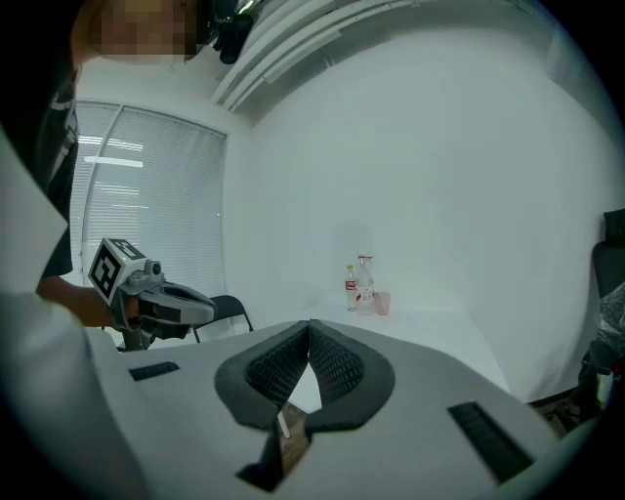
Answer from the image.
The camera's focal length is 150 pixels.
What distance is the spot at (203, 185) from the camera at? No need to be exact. 108 centimetres
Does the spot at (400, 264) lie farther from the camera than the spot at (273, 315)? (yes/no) no
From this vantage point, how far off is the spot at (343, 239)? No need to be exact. 80 centimetres
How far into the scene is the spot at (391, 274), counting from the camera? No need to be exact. 66 centimetres
